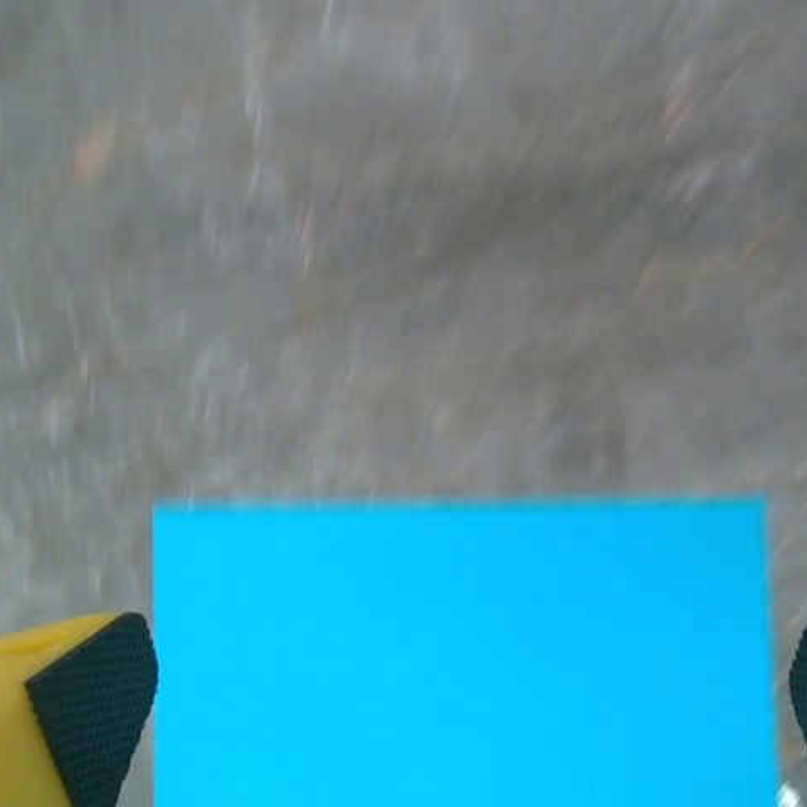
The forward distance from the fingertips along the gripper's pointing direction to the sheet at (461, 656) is 7.4 cm.
